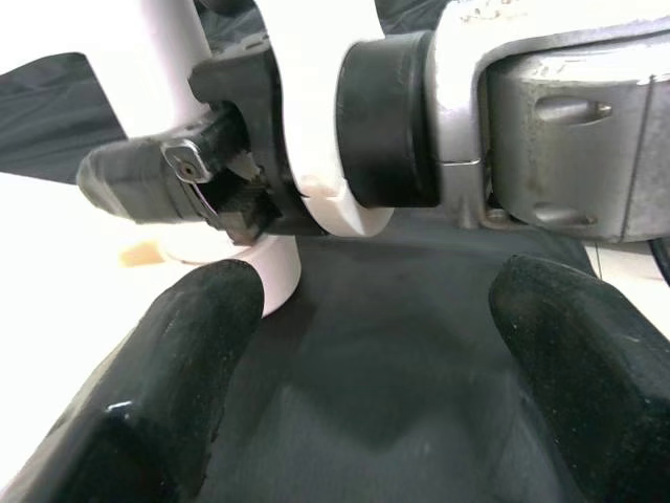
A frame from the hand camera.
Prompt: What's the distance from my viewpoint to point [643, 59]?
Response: 6.1 cm

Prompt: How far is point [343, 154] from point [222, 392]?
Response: 5.2 cm

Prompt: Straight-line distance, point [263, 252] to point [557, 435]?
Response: 11.1 cm

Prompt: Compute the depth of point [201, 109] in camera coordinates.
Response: 11.1 cm

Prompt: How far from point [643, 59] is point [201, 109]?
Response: 9.5 cm

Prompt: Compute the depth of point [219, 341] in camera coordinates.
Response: 7.3 cm

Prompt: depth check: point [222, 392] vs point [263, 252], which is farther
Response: point [263, 252]

